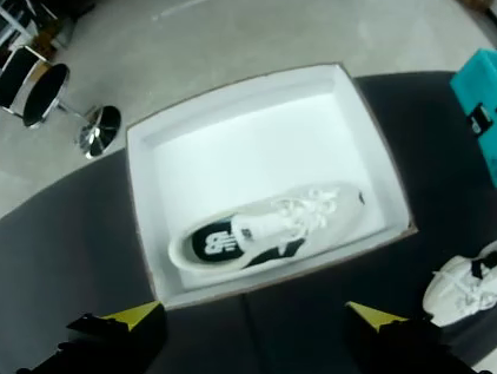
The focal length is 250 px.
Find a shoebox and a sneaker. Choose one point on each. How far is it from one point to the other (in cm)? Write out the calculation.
Shoebox: pixel (254, 138), depth ~ 43.0 cm
Sneaker: pixel (299, 223), depth ~ 32.0 cm
Gap in the image plane ~ 15.7 cm
Depth gap = 43.0 - 32.0 = 11.0 cm
Distance = sqrt(gap in the image plane**2 + depth gap**2) = sqrt(15.7**2 + 11.0**2) = 19.2 cm
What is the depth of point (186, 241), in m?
0.33
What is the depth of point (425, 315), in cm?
36.2
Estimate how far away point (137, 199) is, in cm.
33.9
